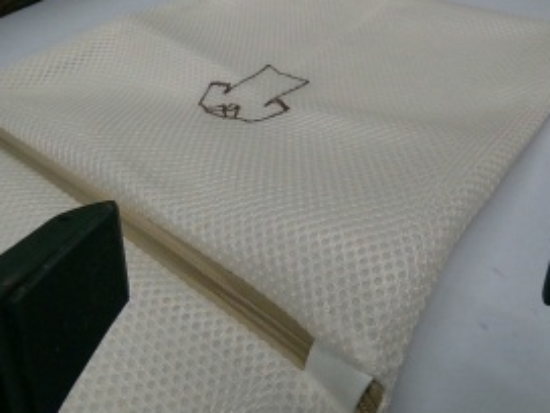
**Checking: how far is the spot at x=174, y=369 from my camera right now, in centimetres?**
14.8

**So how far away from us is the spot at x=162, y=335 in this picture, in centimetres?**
15.6

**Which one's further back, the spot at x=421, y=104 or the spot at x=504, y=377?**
spot at x=421, y=104

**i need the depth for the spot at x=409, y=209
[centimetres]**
17.1

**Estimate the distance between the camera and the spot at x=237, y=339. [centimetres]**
15.3

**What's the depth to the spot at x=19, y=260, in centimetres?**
7.1

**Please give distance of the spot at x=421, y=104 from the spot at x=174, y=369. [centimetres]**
18.9

